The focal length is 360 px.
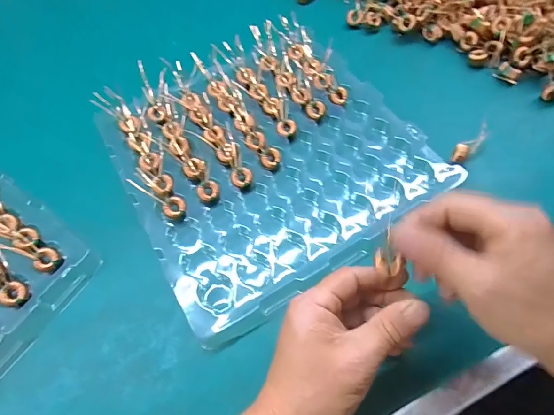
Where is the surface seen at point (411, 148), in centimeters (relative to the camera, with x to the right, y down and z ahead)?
(13.8, -6.0, 36.6)

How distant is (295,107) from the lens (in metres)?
0.40

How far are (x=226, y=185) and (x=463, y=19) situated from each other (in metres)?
0.36

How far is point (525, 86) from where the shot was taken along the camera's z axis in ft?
1.36

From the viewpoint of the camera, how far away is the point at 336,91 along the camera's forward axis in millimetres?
405

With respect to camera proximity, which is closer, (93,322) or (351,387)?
(351,387)

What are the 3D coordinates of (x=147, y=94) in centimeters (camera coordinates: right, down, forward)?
(-14.7, -12.8, 40.4)

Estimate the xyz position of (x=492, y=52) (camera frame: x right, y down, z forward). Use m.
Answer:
(0.255, -0.183, 0.423)

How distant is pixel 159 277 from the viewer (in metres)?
0.32

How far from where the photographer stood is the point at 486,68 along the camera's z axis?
1.403 feet

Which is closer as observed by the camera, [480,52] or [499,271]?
[499,271]

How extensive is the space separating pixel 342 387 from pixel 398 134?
0.26 m

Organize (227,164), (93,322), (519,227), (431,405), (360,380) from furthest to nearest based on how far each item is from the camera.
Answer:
1. (227,164)
2. (93,322)
3. (431,405)
4. (360,380)
5. (519,227)

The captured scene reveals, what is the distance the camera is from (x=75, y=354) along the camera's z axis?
0.991 feet

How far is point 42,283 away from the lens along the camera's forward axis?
31.6cm

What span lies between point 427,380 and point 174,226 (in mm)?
255

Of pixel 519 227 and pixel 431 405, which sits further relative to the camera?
pixel 431 405

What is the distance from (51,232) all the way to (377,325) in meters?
0.30

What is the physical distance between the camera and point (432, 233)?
0.22 meters

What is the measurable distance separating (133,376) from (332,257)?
0.19 metres

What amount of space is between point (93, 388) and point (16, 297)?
105mm

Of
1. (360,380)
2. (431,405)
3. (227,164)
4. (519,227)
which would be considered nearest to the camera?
(519,227)

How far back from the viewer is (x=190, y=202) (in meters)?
0.35
